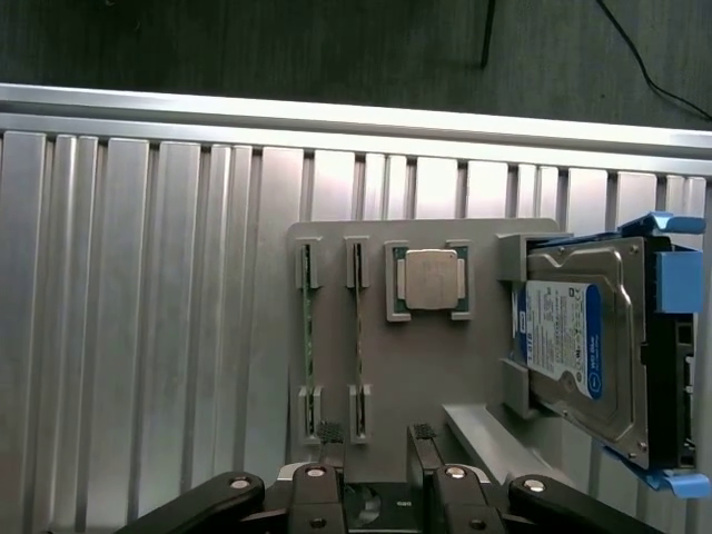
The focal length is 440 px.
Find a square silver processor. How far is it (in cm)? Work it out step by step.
Position in the image: (431, 284)
Edges: (398, 279), (463, 279)
Size in the image = 463 - 398 = 65 px
Actual size ≈ 4.7 cm
Depth = focal length * actual size / size in the image = 440 * 4.7 / 65 = 31.8 cm
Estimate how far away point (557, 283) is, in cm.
25.4
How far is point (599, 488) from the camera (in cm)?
34.4
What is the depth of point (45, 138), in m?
0.335
